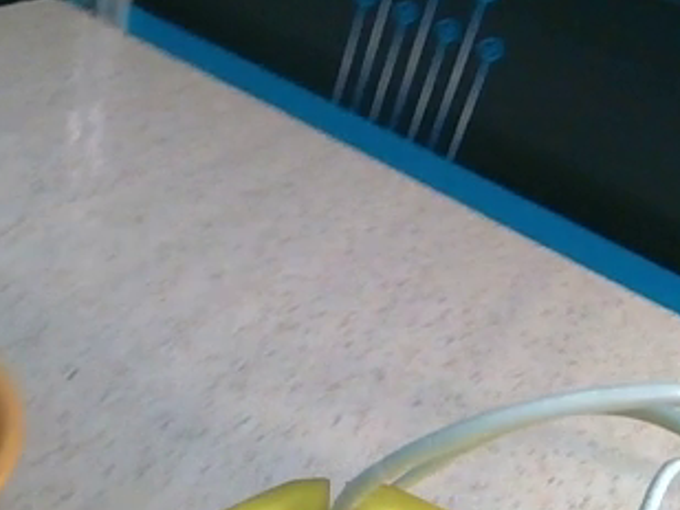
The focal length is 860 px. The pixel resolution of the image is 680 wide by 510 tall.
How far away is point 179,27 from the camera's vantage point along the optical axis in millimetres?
776

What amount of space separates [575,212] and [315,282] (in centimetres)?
25.0

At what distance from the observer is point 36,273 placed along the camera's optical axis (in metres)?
0.443

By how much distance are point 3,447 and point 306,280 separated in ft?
0.800

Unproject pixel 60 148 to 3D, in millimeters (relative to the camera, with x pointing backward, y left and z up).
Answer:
(-543, 179, 68)

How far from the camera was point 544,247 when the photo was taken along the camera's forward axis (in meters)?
0.594

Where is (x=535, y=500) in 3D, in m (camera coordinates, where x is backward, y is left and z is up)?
(-0.402, -0.091, -0.113)

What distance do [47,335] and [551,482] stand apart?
0.822ft

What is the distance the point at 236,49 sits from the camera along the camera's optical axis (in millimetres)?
753

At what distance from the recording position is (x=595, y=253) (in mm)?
626

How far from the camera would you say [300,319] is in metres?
0.466

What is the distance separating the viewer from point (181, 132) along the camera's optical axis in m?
0.598

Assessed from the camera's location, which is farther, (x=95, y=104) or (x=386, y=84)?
(x=386, y=84)

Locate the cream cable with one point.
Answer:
(546, 409)

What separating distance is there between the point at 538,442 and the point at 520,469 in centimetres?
2.4

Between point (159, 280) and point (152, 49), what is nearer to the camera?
point (159, 280)

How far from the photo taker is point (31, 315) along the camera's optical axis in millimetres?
417

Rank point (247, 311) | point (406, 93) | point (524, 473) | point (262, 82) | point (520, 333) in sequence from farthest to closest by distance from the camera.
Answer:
point (262, 82) → point (406, 93) → point (520, 333) → point (247, 311) → point (524, 473)
